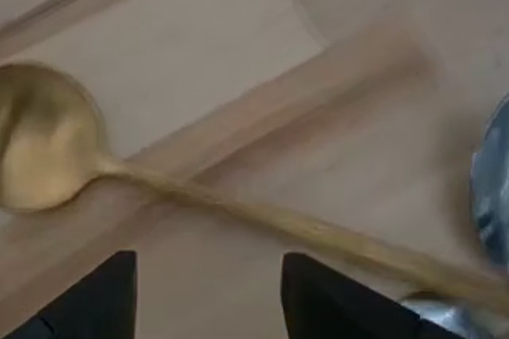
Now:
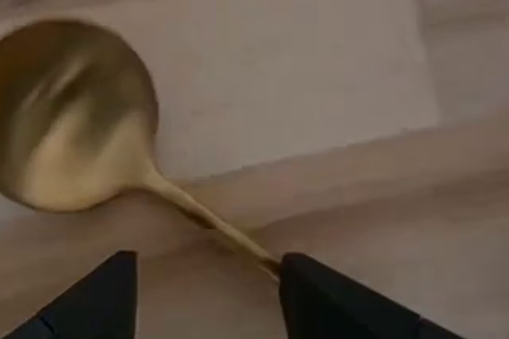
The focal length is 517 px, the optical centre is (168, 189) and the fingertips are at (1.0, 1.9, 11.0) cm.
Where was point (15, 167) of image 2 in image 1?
out of view
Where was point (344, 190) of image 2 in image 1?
[264, 120]
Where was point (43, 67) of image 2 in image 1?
out of view
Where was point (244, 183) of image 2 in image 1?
[185, 139]
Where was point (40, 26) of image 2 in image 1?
out of view
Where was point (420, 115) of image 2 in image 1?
[304, 46]
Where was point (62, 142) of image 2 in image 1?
[27, 157]
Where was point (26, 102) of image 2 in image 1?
out of view
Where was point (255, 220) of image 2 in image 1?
[200, 165]
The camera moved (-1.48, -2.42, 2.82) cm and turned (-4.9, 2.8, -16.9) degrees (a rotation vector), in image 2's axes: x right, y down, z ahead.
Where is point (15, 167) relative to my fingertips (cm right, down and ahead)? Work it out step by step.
Match in image 1: out of view, so can't triangulate
Depth ~ 10.5 cm
Right of the camera = (x - centre x) * depth / focal length = (15 - 168) * 10.5 / 517 = -3.1 cm
Down from the camera = (y - centre y) * depth / focal length = (167 - 189) * 10.5 / 517 = -0.4 cm
Offset = (right, down, depth) - fingertips = (-3.1, -0.4, 10.5) - (1.0, 1.9, 11.0) = (-4.1, -2.3, -0.5) cm
Between the fingers? no
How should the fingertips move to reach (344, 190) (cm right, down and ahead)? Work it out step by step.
Match in image 1: (264, 120)
Lens distortion: small
Corrected for the turn = (264, 120) rotated by (4.9, -2.8, 16.9) degrees = (262, 103)
Disparity in y = 103 - 190 = -87 px
Pixels from centre = 103 - 189 = -86 px
Depth = (focal length * move down - pixels from centre * move ahead) / disparity = (517 * (-2.42) - (-86) * 2.82) / (-87) = (-1251.14 - (-242.52)) / (-87) = -1008.62 / (-87) = 11.6 cm
Right of the camera = (x - centre x) * depth / focal length = (344 - 168) * 11.6 / 517 = 3.9 cm
Down from the camera = (y - centre y) * depth / focal length = (190 - 189) * 11.6 / 517 = 0.0 cm
Offset = (right, down, depth) - fingertips = (3.9, 0.0, 11.6) - (1.0, 1.9, 11.0) = (2.9, -1.9, 0.6) cm
Between the fingers? maybe
